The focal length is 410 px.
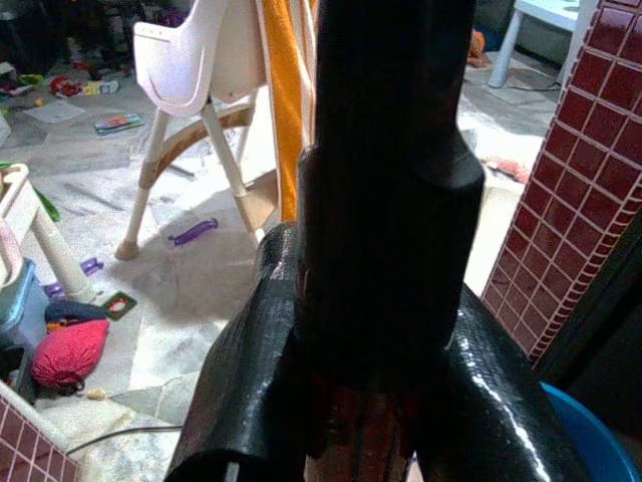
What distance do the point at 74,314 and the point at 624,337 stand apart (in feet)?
3.844

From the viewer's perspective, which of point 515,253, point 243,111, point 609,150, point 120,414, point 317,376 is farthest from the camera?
point 243,111

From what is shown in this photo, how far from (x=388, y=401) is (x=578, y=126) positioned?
0.634m

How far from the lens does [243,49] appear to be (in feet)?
2.557

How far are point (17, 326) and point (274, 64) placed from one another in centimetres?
77.5

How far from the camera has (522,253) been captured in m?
0.705

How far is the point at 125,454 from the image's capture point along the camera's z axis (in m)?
0.814

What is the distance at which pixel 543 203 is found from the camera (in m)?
0.641

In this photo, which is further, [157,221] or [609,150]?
[157,221]

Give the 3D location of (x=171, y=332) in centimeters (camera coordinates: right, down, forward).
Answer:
(-38.6, 23.6, 102.8)

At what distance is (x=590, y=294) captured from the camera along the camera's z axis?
61.7 cm

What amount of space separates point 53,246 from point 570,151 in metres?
1.076

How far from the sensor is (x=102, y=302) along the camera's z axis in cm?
109.8

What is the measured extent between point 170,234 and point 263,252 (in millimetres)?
1307

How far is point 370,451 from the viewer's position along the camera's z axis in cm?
7.0

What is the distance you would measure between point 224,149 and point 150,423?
23.64 inches

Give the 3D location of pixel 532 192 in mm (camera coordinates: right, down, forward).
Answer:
(339, -77, 662)

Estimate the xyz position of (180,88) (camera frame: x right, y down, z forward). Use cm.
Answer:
(-29.0, -30.4, 82.2)

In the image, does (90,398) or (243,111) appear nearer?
(90,398)

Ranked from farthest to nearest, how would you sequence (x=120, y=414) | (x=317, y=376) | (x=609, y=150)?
(x=120, y=414) → (x=609, y=150) → (x=317, y=376)

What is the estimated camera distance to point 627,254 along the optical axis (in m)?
0.556

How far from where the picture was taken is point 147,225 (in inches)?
52.67

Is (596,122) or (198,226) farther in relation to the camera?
(198,226)
